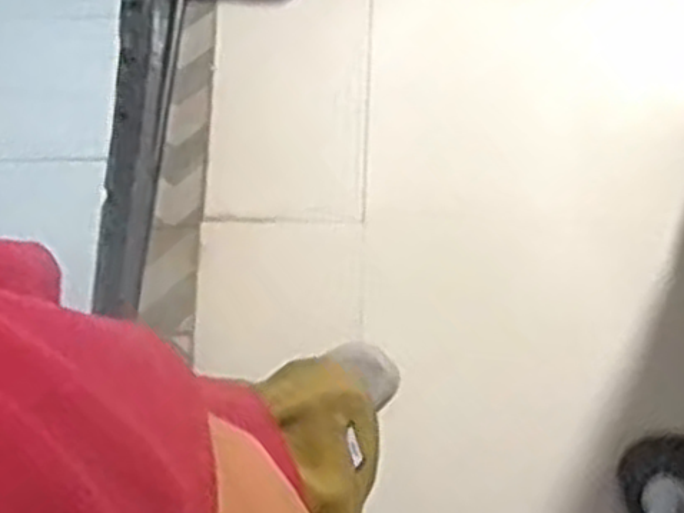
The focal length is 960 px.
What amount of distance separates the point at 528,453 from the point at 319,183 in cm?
50.7

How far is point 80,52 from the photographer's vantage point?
1316 mm

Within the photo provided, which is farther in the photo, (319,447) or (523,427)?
(523,427)

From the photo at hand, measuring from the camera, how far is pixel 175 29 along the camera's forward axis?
1451mm

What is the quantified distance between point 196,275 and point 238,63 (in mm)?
331

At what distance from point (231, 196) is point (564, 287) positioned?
52.4cm

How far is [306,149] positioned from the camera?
4.939ft

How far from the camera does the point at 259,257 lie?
148.2cm

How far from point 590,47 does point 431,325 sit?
1.665 ft

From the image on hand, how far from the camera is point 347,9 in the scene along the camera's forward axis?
1507 mm

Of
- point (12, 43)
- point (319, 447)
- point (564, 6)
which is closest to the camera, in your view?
point (319, 447)

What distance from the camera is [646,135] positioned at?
1456 mm

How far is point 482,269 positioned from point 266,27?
1.667 feet

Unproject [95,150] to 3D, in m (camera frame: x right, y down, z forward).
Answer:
(-0.313, -0.139, 1.280)

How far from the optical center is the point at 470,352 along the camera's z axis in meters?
1.47

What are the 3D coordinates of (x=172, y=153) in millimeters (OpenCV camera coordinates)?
(-250, -157, 1476)

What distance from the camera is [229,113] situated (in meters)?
1.50

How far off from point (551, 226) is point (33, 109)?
2.508 ft

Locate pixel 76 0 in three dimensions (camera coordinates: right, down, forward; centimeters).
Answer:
(-35.7, -34.9, 132.7)

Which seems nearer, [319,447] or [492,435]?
[319,447]

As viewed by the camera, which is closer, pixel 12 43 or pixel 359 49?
pixel 12 43

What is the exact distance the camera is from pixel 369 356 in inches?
54.90

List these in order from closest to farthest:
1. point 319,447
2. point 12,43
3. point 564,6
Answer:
point 319,447 < point 12,43 < point 564,6
